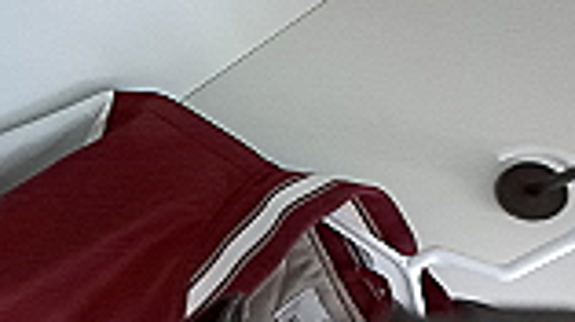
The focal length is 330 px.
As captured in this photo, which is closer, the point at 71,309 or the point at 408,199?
the point at 71,309

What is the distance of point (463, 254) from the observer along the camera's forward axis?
0.26 m

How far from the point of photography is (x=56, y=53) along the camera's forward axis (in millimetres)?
242

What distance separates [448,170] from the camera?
0.927ft

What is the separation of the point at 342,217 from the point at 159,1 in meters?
0.22

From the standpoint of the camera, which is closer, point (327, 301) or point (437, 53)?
point (327, 301)

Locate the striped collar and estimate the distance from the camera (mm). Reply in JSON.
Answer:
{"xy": [258, 225], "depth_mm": 209}

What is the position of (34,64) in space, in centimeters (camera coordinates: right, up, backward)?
(-18.5, 7.1, -23.9)

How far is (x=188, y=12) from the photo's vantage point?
0.922ft

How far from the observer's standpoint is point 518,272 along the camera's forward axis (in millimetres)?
249

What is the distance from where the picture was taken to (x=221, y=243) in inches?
8.42

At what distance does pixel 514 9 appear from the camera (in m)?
0.30

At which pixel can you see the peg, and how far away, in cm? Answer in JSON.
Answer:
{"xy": [529, 188], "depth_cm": 25.9}

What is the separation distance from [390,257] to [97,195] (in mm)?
199

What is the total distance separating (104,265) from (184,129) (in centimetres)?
10.8

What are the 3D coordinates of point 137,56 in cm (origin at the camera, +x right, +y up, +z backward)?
(-13.0, 9.0, -28.3)

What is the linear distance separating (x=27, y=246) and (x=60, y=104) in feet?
0.42

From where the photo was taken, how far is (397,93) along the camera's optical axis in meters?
0.31

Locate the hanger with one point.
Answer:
(459, 261)
